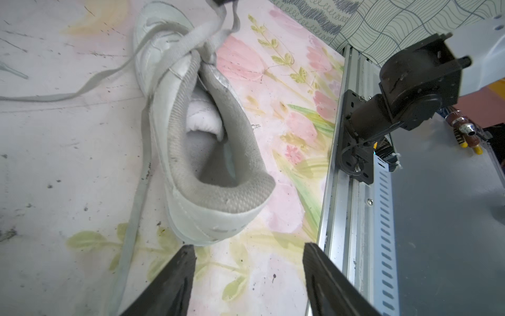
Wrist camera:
- the shoe at pixel (202, 107) offset from gripper (L/R) (centimetres): left 3.9
- Vertical direction from the gripper's centerline to the shoe at pixel (202, 107) in wrist view: up
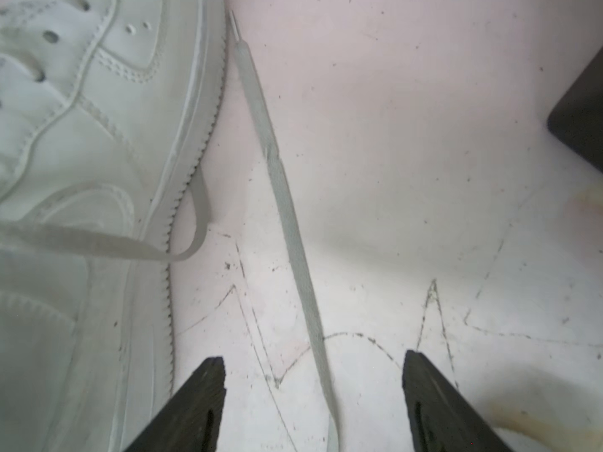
- the shoe at pixel (58, 145) offset from gripper (L/R) (centimetres): left 8.1
- Vertical direction from the gripper's centerline to the shoe at pixel (58, 145) in wrist view: up
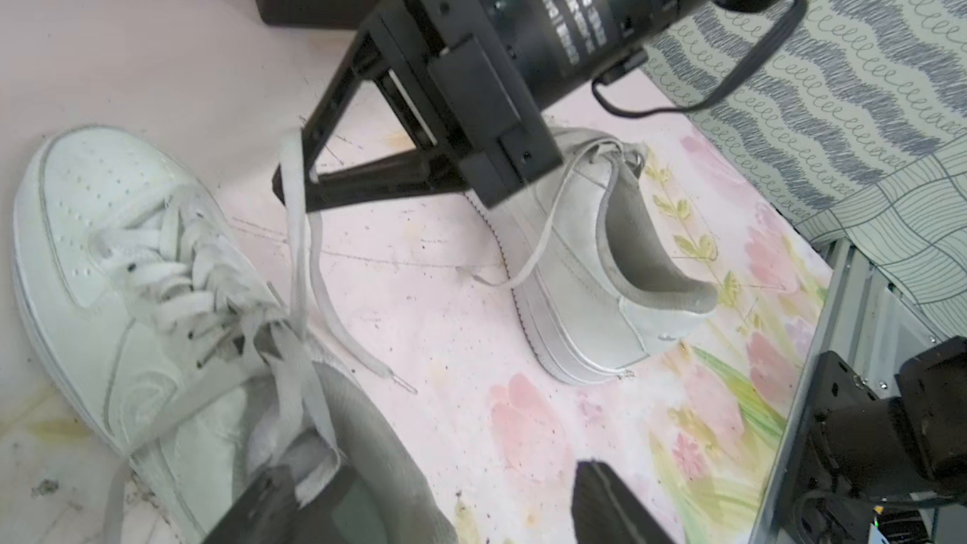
- the shoe at pixel (184, 364) offset from gripper (L/R) (centimetres): left 9.7
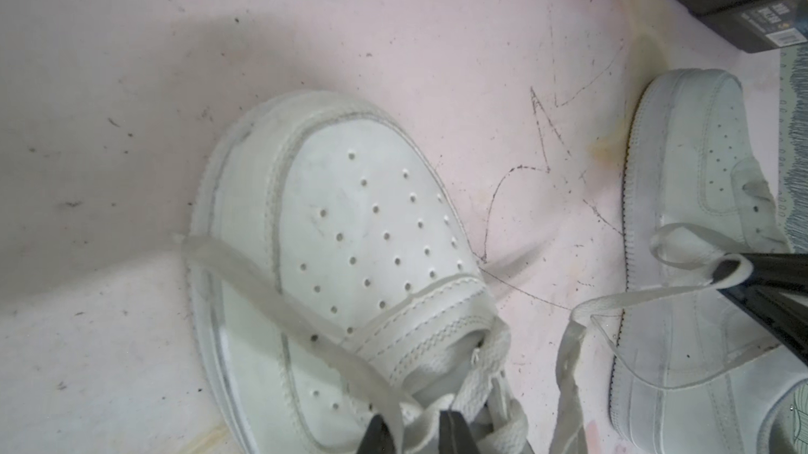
- the shoe at pixel (346, 318) offset from gripper (L/R) (centimetres): left 2.1
